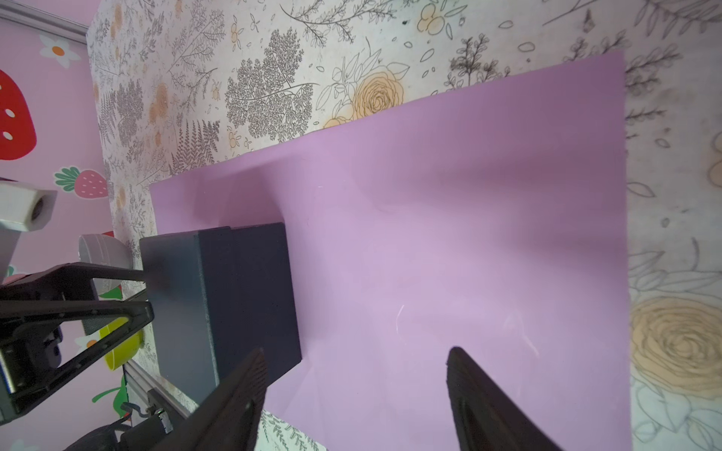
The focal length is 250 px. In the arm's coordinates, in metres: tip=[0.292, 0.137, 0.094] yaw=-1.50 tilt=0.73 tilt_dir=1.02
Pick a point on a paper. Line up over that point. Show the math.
Paper: pixel (449, 205)
Spot straight below the gripper: (429, 295)
Error right in the picture: about 0.012 m
Error up in the picture: about 0.054 m
Picture right, in the arm's axes = (cos(yaw), sin(yaw)) = (cos(-1.50), sin(-1.50)) = (0.071, -0.997)
Picture up, in the arm's axes = (-sin(yaw), cos(yaw)) = (0.997, 0.071)
Move = error right * picture right + error up * picture up = 0.012 * (0.071, -0.997) + 0.054 * (0.997, 0.071) = (0.055, -0.008) m
Target = tip + move = (0.292, 0.137) + (0.055, -0.008) = (0.347, 0.129) m
Length of the move = sqrt(0.055^2 + (-0.008)^2) = 0.056 m
Lined up before moving (within 0.02 m)? 0.056 >= 0.02, so no
